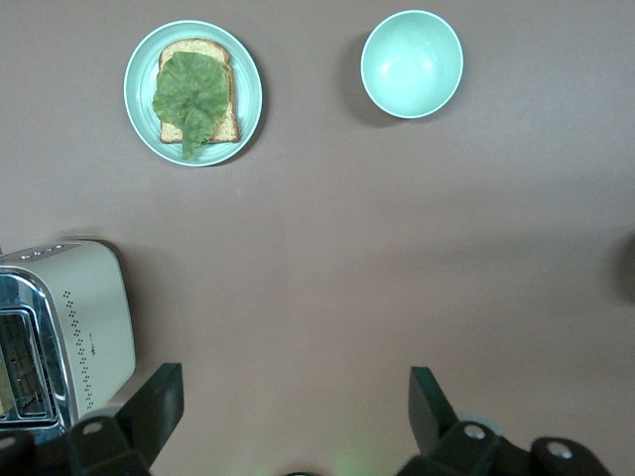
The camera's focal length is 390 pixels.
Let's figure out how wide the green plate @ x=140, y=81 is. Measure in centimetres.
Approx. 20.0 cm.
From where this photo was taken, how far away is the green plate @ x=140, y=81 in centimetres?
Approx. 55.6 cm.
